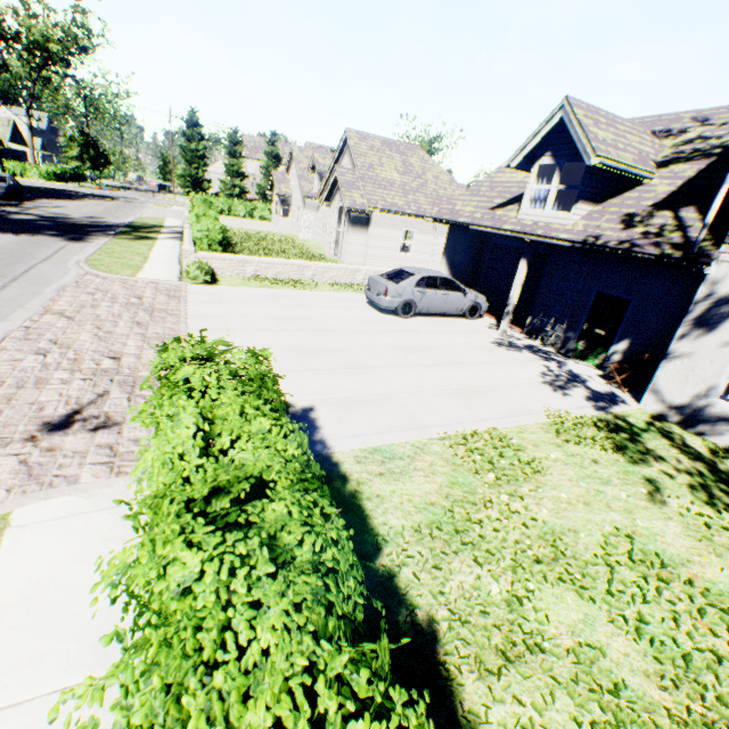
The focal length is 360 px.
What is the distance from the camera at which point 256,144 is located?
72.8m

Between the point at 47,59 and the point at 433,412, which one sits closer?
the point at 433,412

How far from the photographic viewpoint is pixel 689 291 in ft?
29.5

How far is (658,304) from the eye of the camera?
9586 millimetres

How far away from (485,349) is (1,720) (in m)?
11.1

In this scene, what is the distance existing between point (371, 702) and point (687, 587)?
4.68m

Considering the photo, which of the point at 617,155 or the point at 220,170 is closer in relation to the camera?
the point at 617,155

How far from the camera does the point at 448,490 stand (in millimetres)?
5137

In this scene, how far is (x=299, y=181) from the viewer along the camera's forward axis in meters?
33.8

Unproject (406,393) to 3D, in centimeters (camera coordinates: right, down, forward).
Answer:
(87, 61, 765)

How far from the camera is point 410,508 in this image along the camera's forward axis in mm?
4711

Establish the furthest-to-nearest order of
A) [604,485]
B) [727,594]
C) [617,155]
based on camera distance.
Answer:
[617,155], [604,485], [727,594]

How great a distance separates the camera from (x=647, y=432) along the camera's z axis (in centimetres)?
775

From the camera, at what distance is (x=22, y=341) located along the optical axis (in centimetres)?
713

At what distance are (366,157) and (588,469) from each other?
22663 mm

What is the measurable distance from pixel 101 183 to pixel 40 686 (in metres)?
79.0

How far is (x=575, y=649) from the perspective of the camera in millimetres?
3344

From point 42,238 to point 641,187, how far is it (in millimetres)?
22865

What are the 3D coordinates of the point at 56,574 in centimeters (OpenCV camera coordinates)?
(-272, 185, 322)

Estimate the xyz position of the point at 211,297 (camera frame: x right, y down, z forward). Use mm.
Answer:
(-4955, -2155, 11789)

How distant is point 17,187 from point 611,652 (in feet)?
131

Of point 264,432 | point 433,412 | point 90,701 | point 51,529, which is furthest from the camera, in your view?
point 433,412

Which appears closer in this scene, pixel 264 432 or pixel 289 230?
pixel 264 432
